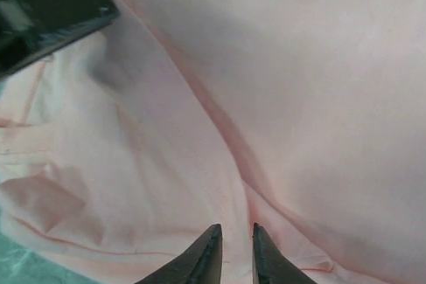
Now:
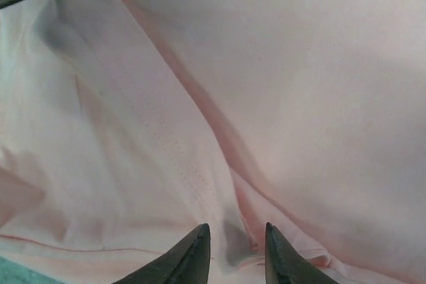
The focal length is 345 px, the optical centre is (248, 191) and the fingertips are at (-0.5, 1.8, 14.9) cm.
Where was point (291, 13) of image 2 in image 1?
[301, 55]
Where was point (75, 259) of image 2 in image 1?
[109, 261]
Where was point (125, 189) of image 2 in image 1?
[155, 200]
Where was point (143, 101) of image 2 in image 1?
[175, 127]
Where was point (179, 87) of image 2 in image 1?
[206, 115]
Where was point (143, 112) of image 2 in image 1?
[174, 135]
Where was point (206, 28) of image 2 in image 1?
[228, 65]
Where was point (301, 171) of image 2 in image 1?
[308, 188]
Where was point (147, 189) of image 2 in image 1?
[174, 201]
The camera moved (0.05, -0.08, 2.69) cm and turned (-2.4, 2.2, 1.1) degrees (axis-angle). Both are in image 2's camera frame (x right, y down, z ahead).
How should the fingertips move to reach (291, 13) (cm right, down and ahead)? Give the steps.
Match in image 1: (301, 55)
Lens distortion: small
With the camera's turn undone = (301, 55) rotated by (2.4, -2.2, -1.1) degrees = (286, 38)
Disparity in y = 38 − 13 = 25 px
Pixels from centre = 38 − 191 = -153 px
Depth = (focal length × move down − pixels from centre × move ahead) / disparity = (345 × (-0.08) − (-153) × 2.69) / 25 = (-27.6 − (-411.57)) / 25 = 383.97 / 25 = 15.4 cm
Right of the camera = (x − centre x) × depth / focal length = (291 − 248) × 15.4 / 345 = 1.9 cm
Down from the camera = (y − centre y) × depth / focal length = (13 − 191) × 15.4 / 345 = -7.9 cm
From the fingertips = (right, down, depth) − fingertips = (1.9, -7.9, 15.4) − (-0.5, 1.8, 14.9) = (2.4, -9.7, 0.5) cm
Would the fingertips close on that exact spot? no
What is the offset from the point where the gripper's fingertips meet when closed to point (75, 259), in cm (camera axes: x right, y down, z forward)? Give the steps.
Match in image 1: (109, 261)
Lens distortion: small
With the camera's turn undone = (109, 261) rotated by (2.4, -2.2, -1.1) degrees = (96, 250)
Disparity in x = 96 − 75 = 21 px
Pixels from centre = 96 − 248 = -152 px
Depth = (focal length × move right − pixels from centre × move ahead) / disparity = (345 × 0.05 − (-152) × 2.69) / 21 = (17.25 − (-408.88)) / 21 = 426.13 / 21 = 20.3 cm
Right of the camera ≈ -10.3 cm
Down from the camera ≈ 4.1 cm
From the fingertips = (right, down, depth) − fingertips = (-10.3, 4.1, 20.3) − (-0.5, 1.8, 14.9) = (-9.8, 2.3, 5.4) cm
Would the fingertips close on that exact spot? no
